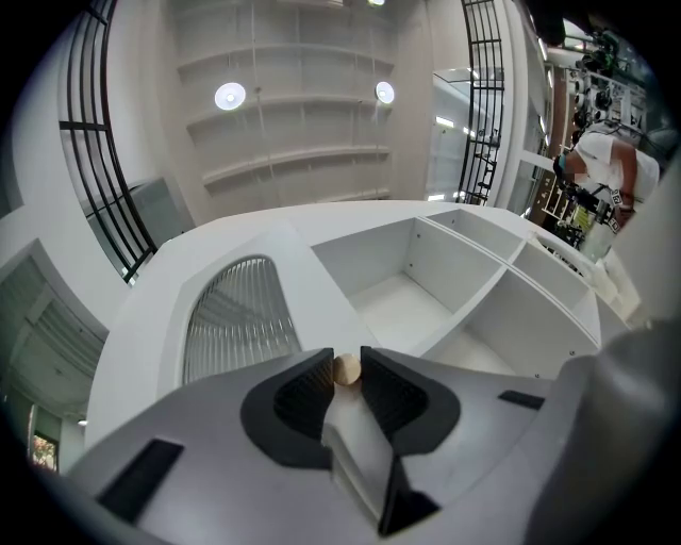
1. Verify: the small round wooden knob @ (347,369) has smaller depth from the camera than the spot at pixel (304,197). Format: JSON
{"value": true}
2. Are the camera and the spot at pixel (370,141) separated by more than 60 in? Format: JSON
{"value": true}
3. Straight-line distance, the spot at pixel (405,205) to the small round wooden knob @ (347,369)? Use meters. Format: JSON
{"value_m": 1.512}
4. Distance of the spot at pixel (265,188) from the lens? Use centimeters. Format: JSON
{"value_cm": 335.2}
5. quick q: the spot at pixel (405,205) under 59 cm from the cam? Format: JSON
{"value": false}
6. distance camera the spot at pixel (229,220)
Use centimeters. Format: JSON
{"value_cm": 141.1}
